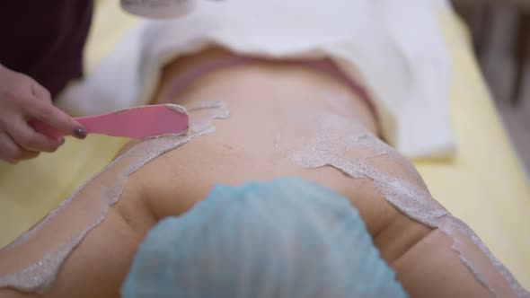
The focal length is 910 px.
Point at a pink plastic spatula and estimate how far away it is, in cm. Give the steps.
Location: (129, 123)
Edges: (34, 128), (189, 119)
Size in the image = √((189 - 34)² + (128 - 119)²) = 155 px
Physical size ≈ 17.5 cm
Depth = focal length × physical size / size in the image = 910 × 17.5 / 155 = 102.7 cm
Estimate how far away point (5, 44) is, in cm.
121.9
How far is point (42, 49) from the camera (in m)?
1.315
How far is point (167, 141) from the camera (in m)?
1.002
